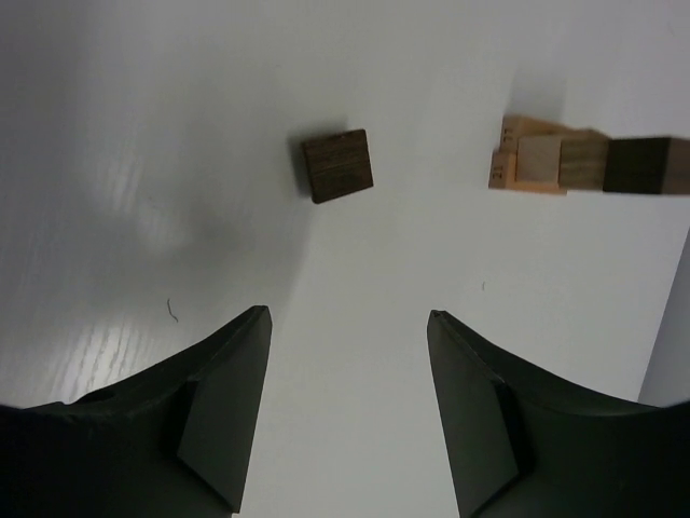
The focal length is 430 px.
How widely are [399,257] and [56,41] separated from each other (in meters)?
0.188

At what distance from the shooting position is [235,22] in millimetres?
182

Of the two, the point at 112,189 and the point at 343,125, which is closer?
the point at 112,189

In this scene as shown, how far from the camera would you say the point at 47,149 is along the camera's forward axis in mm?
155

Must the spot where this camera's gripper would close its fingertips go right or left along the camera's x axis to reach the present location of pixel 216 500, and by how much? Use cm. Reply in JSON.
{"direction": "left", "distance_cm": 3.0}

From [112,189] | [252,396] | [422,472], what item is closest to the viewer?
[252,396]

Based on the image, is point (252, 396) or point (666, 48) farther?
point (666, 48)

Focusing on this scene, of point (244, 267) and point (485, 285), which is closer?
point (244, 267)

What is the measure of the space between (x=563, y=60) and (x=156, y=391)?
349 mm

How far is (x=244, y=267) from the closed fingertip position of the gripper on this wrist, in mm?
78

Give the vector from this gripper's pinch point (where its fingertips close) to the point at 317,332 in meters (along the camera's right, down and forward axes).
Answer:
(-0.017, 0.017, 0.087)

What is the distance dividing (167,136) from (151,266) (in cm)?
5.5

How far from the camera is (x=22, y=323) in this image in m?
0.161

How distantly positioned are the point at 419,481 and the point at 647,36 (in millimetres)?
422

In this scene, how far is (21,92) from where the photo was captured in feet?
0.485

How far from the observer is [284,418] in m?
0.234

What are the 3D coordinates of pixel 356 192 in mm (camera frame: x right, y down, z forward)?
(2, -36, 212)

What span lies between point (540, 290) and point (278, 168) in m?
0.249

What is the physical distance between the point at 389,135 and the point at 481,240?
4.18 inches

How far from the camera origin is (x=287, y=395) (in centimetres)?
23.2

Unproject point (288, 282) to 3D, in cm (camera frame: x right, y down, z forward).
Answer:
(-3.3, 0.9, 22.0)

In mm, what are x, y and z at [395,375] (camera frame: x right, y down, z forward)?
(27, 72, 274)

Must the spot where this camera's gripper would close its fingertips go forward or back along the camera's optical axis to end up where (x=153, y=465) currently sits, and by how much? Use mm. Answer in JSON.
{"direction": "back", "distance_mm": 80}

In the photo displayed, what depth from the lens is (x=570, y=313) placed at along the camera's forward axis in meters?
0.383

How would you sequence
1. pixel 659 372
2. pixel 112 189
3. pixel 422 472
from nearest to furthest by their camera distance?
pixel 112 189 → pixel 422 472 → pixel 659 372

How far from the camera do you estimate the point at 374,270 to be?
9.83 inches

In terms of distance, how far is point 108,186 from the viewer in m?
0.168
